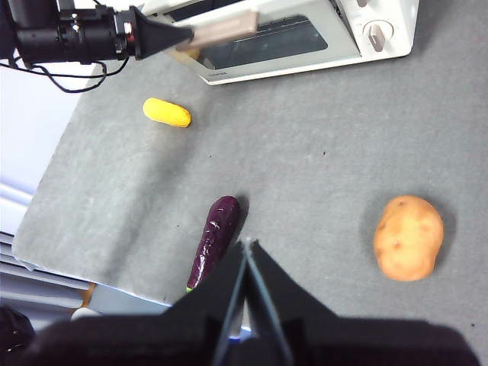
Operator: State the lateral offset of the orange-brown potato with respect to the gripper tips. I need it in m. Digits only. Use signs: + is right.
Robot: +0.161
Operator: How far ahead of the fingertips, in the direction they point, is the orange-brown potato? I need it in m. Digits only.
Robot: 0.187
